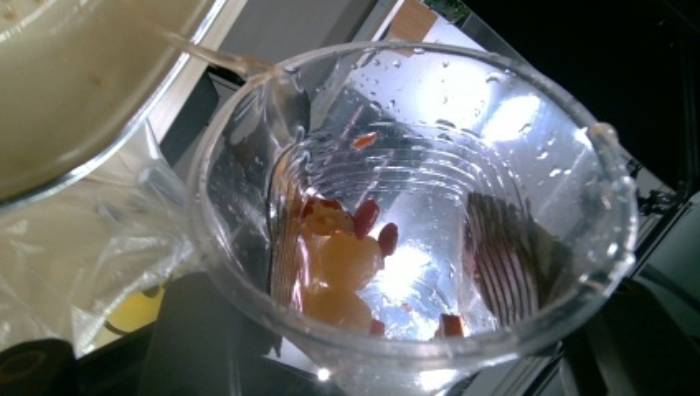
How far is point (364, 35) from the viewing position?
61.07 inches

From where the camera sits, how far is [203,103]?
1169 millimetres

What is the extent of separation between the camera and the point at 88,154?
9.2cm

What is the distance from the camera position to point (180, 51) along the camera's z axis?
0.108 m

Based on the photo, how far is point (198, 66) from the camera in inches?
17.72

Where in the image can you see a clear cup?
(411, 205)

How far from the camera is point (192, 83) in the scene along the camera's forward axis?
456 millimetres

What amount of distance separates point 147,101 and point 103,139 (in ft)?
0.056

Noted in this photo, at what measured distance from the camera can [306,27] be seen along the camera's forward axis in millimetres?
1556

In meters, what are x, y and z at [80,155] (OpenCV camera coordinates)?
(-0.071, -0.011, 0.094)

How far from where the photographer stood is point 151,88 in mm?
105

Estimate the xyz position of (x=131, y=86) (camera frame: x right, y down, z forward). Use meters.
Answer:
(-0.063, -0.032, 0.103)
